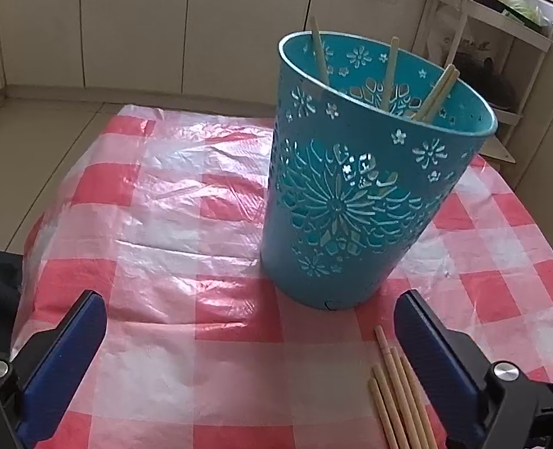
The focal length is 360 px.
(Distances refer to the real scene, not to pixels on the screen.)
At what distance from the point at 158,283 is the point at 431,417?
0.209m

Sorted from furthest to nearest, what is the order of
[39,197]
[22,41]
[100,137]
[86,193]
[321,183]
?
1. [22,41]
2. [39,197]
3. [100,137]
4. [86,193]
5. [321,183]

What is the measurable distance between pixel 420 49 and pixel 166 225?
1.114 meters

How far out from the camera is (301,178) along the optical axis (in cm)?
18.8

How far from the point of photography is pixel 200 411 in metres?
0.185

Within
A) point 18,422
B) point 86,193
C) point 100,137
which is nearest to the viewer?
point 18,422

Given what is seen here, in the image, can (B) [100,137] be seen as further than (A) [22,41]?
No

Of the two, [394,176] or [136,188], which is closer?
[394,176]

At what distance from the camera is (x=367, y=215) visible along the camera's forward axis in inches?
7.17

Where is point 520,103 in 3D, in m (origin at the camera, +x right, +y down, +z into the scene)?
(0.819, -0.375, 0.957)

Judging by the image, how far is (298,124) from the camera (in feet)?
0.564

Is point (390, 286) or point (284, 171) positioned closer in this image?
point (284, 171)

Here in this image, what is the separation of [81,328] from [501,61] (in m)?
1.404

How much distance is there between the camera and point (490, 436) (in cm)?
5.3

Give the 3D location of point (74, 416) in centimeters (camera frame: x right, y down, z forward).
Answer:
(-11.0, 11.1, 16.0)

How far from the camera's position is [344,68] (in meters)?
0.241

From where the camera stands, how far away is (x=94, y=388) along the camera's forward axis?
0.578ft

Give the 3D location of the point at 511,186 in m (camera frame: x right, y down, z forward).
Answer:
(0.808, -0.109, 1.056)

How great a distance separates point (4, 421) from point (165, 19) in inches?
46.46

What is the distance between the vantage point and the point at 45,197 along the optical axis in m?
0.831

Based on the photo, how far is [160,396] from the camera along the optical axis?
0.185 m

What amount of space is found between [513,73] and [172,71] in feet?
3.906

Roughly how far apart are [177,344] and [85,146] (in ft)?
3.305
